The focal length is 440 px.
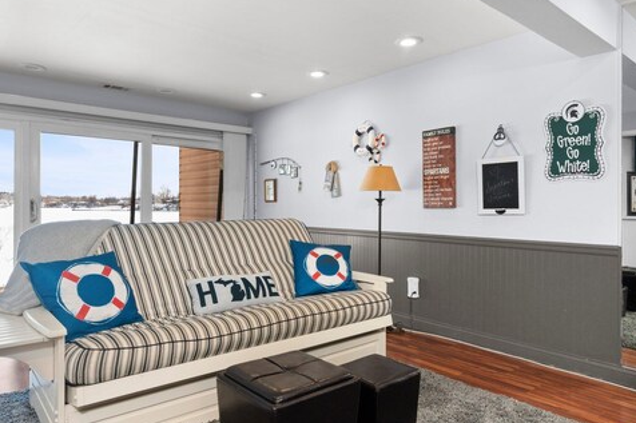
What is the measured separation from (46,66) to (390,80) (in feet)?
10.4

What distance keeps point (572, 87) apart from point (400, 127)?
57.2 inches

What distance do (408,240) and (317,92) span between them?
2.07m

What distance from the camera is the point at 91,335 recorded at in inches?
77.1

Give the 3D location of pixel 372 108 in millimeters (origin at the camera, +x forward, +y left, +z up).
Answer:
(4243, -533, 1005)

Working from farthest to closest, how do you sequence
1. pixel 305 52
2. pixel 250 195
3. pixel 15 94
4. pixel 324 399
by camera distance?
1. pixel 250 195
2. pixel 15 94
3. pixel 305 52
4. pixel 324 399

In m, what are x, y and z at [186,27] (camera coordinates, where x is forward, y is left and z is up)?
(3.13, 0.93, 1.31)

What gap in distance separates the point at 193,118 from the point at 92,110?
1213 mm

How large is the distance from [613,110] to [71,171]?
4.99m

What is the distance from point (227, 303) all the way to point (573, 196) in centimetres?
233

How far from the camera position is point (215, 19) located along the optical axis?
2.99 meters

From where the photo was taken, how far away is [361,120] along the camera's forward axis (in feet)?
14.3

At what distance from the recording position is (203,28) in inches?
124

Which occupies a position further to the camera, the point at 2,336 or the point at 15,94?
the point at 15,94

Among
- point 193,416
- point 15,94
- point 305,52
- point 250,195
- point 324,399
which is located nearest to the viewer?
point 324,399

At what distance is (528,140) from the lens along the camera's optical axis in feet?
10.1

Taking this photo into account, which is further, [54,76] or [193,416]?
[54,76]

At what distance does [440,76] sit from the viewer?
12.0 ft

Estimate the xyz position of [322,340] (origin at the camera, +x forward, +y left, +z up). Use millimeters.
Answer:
(2541, -30, -755)

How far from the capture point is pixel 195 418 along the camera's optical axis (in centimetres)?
214

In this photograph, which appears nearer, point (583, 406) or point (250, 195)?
point (583, 406)

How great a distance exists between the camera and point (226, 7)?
110 inches

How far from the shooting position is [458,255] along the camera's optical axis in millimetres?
3483
